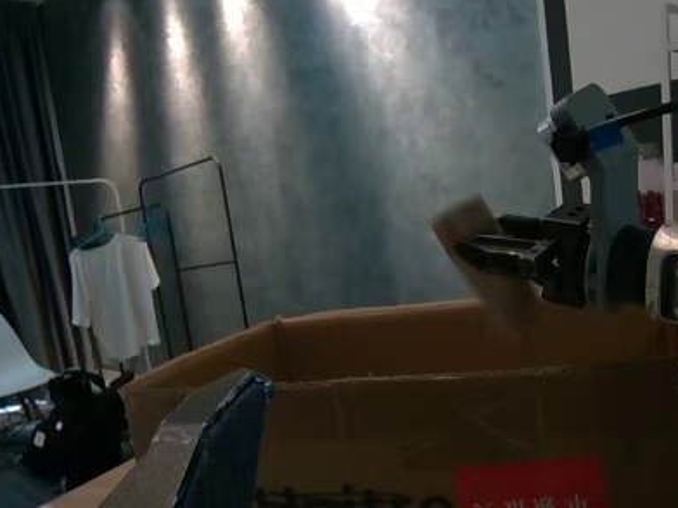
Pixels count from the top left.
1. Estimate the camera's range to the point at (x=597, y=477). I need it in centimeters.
The point at (x=597, y=477) appears at a camera distance of 42.1 cm.
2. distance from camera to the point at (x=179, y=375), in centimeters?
The estimated depth of the point at (x=179, y=375) from the camera is 56.1 cm.
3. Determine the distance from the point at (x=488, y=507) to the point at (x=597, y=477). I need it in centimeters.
The point at (x=488, y=507) and the point at (x=597, y=477) are 7.4 cm apart.
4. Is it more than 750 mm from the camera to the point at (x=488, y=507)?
No
